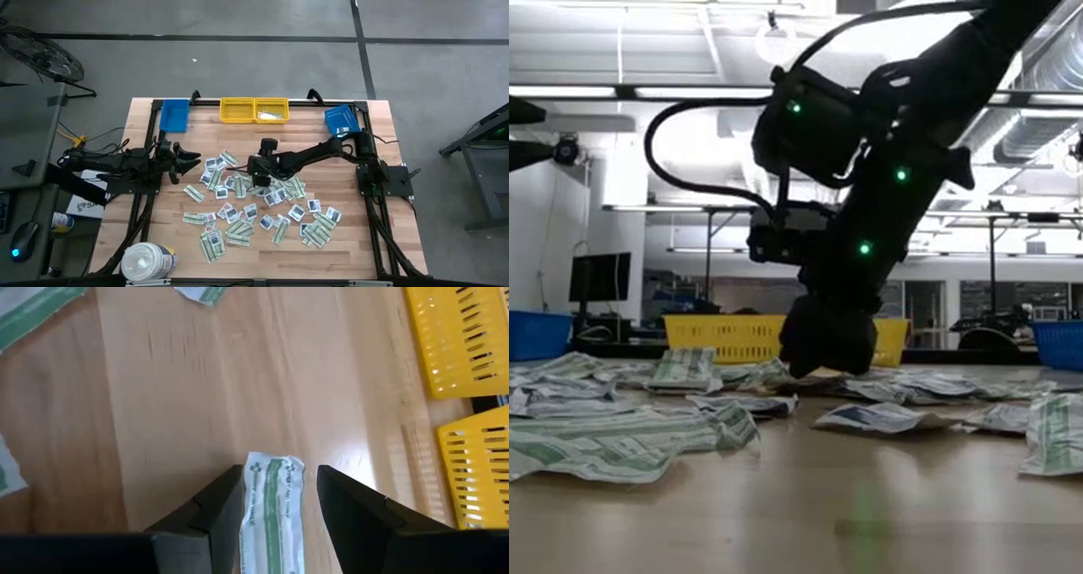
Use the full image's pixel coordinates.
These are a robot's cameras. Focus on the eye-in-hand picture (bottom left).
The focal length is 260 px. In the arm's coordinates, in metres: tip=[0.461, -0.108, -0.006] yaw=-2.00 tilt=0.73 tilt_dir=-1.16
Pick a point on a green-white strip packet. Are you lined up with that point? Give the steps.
Green-white strip packet: at (270, 506)
Going straight down, the gripper lands at: (282, 474)
Gap right in the image ~ -0.006 m
Gap up in the image ~ -0.013 m
Image right, in the arm's axes = (cos(yaw), sin(yaw)) = (cos(-2.00), sin(-2.00)) = (-0.416, -0.909)
Image up, in the arm's axes = (-sin(yaw), cos(yaw)) = (0.909, -0.416)
Move = gap right * image right + gap up * image up = -0.006 * (-0.416, -0.909) + (-0.013) * (0.909, -0.416) = (-0.009, 0.011) m
Goal = tip + move = (0.461, -0.108) + (-0.009, 0.011) = (0.452, -0.097) m
Length of the move = sqrt((-0.009)**2 + 0.011**2) = 0.014 m
Lined up (within 0.02 m)? 0.014 < 0.02, so yes
